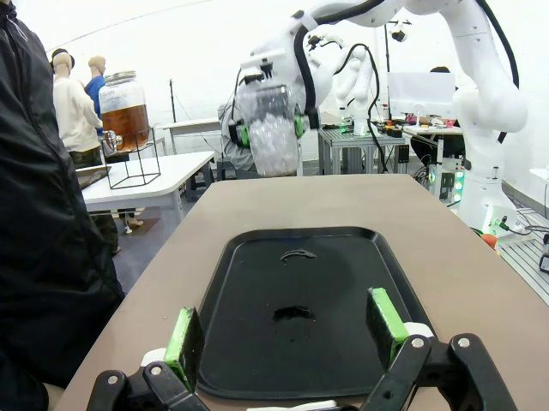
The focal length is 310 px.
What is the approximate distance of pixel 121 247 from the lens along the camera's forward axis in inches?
98.84

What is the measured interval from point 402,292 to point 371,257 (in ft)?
0.333

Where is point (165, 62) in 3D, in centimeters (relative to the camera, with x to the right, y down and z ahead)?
(-148.4, -202.9, 372.6)

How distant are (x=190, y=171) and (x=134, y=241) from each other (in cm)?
189.1

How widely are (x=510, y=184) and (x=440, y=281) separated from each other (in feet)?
11.711

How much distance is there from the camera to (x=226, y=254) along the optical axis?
1.611 feet

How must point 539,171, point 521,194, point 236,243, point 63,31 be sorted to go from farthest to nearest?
point 63,31 > point 521,194 > point 539,171 > point 236,243

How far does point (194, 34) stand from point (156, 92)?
951 mm

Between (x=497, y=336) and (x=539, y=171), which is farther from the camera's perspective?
(x=539, y=171)

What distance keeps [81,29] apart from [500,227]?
5.330 meters

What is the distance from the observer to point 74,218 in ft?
1.367

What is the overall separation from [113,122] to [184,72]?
11.148 ft

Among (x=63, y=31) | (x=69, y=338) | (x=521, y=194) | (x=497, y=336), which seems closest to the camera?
(x=497, y=336)

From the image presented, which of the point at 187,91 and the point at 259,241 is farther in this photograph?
the point at 187,91

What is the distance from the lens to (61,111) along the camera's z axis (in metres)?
1.839

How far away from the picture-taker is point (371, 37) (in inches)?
132.96

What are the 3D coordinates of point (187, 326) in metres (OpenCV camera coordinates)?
(-0.038, 0.050, 0.124)

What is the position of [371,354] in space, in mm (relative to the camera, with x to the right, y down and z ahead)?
(101, 149, 289)

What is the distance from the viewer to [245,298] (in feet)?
1.303

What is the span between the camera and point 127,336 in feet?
1.089

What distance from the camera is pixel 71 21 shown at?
3.421m

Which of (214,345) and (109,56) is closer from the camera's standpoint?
(214,345)

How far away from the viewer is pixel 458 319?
1.025 ft
